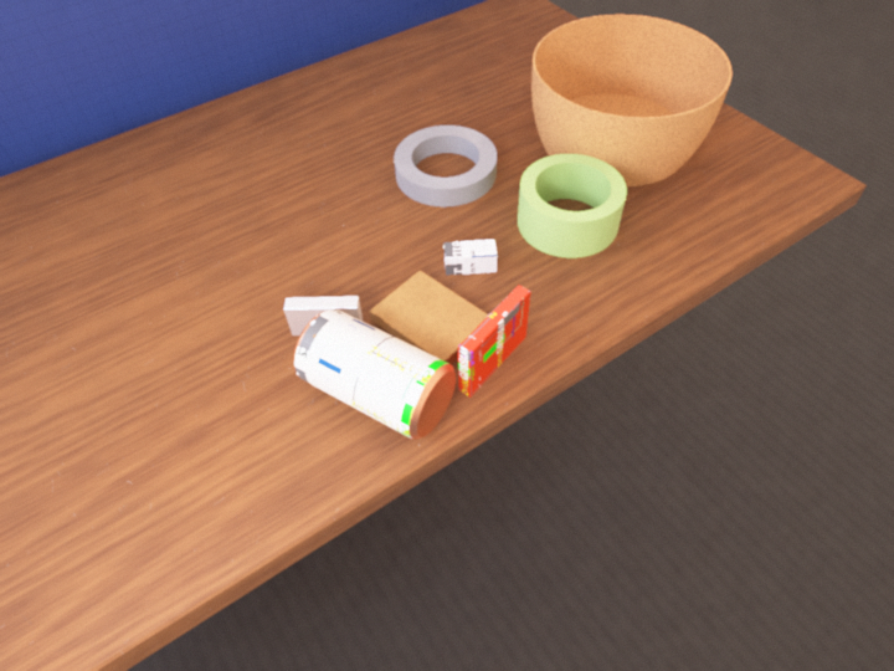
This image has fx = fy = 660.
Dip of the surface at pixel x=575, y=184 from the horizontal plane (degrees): 90 deg
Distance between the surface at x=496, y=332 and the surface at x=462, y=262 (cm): 13 cm
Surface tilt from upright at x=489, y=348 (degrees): 0 deg
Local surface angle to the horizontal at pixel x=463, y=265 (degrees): 90 deg
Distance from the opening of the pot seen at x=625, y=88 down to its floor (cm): 9 cm
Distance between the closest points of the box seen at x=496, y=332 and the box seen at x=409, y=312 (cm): 2 cm
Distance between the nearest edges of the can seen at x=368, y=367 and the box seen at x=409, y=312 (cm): 2 cm
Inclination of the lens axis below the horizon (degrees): 52 deg
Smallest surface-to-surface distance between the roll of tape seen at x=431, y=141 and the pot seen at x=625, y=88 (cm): 5 cm
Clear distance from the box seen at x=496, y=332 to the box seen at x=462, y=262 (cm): 8 cm
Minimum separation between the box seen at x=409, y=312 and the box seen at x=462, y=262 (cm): 2 cm
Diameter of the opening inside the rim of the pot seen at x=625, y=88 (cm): 20 cm
